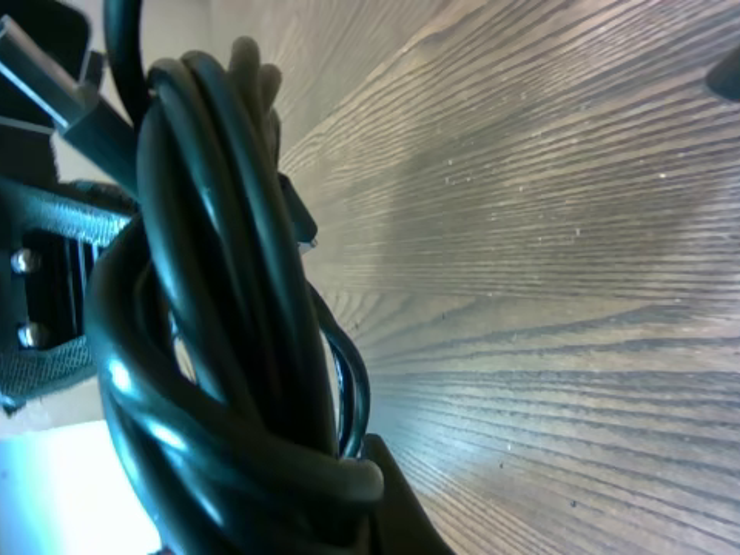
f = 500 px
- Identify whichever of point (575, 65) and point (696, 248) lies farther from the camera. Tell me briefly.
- Point (575, 65), I'd say.
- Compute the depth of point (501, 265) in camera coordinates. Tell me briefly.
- 25.8 cm from the camera.
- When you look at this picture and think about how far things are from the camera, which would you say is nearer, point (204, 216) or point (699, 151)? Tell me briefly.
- Looks like point (204, 216).
